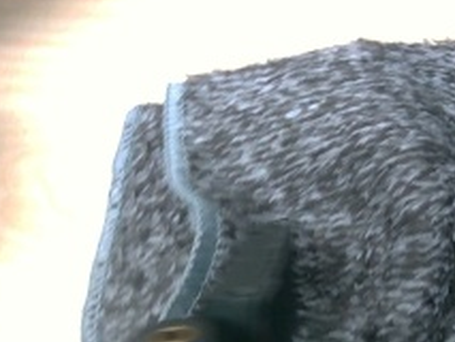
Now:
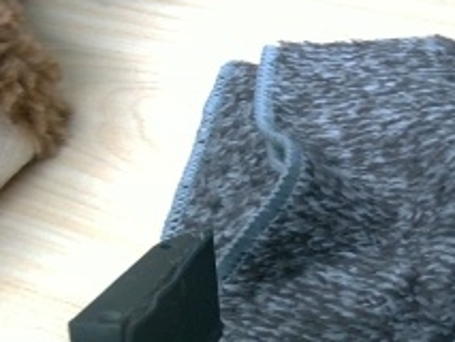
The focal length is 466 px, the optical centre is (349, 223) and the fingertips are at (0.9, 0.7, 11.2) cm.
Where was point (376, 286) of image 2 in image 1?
out of view
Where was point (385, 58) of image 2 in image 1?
[305, 76]
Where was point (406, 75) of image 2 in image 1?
[331, 94]
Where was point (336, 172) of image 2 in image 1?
[268, 219]
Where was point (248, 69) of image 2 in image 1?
[157, 111]
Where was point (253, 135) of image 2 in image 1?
[171, 189]
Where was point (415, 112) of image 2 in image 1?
[345, 136]
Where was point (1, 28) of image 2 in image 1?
out of view
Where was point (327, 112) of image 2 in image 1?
[249, 149]
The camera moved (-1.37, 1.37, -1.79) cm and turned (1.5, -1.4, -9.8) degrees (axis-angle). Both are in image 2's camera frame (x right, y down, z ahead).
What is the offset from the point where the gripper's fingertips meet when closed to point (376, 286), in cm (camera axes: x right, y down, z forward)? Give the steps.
In image 1: out of view, so can't triangulate
Estimated depth ~ 12.2 cm
Right of the camera = (x - centre x) * depth / focal length = (376 - 349) * 12.2 / 466 = 0.7 cm
Down from the camera = (y - centre y) * depth / focal length = (286 - 223) * 12.2 / 466 = 1.6 cm
Offset = (right, down, depth) - fingertips = (0.7, 1.6, 12.2) - (0.9, 0.7, 11.2) = (-0.2, 0.9, 1.0) cm
Between the fingers? maybe
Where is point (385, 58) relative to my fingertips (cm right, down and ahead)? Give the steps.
In image 1: (305, 76)
Lens distortion: small
Without the rotation = (305, 76) rotated by (-1.5, 1.4, 9.8) degrees = (341, 85)
Disparity in x = 341 - 385 = -44 px
Pixels from centre = 341 - 349 = -8 px
Depth = (focal length * move right - pixels from centre * move ahead) / disparity = (466 * (-1.37) - (-8) * (-1.79)) / (-44) = (-638.42 - 14.32) / (-44) = -652.74 / (-44) = 14.8 cm
Right of the camera = (x - centre x) * depth / focal length = (385 - 349) * 14.8 / 466 = 1.1 cm
Down from the camera = (y - centre y) * depth / focal length = (58 - 223) * 14.8 / 466 = -5.2 cm
Offset = (right, down, depth) - fingertips = (1.1, -5.2, 14.8) - (0.9, 0.7, 11.2) = (0.2, -5.9, 3.6) cm
Between the fingers? no
